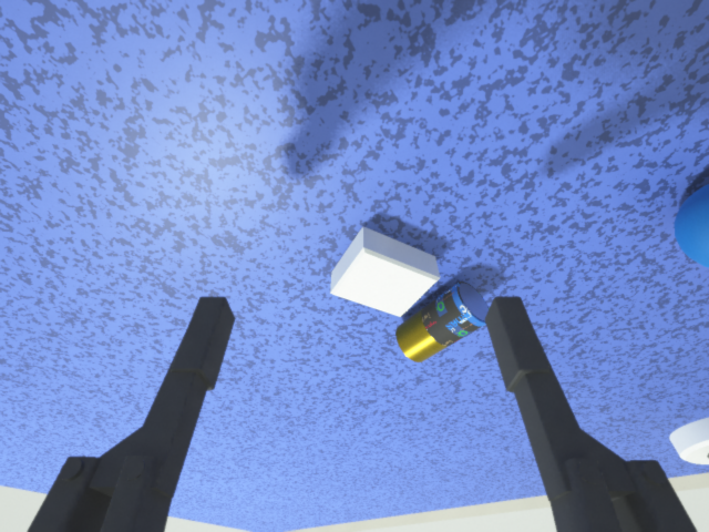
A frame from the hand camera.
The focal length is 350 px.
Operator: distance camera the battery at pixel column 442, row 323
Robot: It's 7 inches away.
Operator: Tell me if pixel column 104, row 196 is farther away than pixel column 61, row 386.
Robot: No.
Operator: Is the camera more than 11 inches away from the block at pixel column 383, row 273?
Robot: No.
